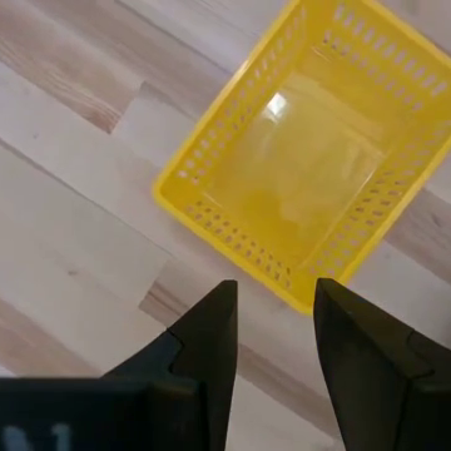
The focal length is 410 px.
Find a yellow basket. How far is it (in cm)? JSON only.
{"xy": [338, 117], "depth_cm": 27.2}
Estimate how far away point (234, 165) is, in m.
0.275
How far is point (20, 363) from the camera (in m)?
0.286
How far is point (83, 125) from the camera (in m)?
0.278
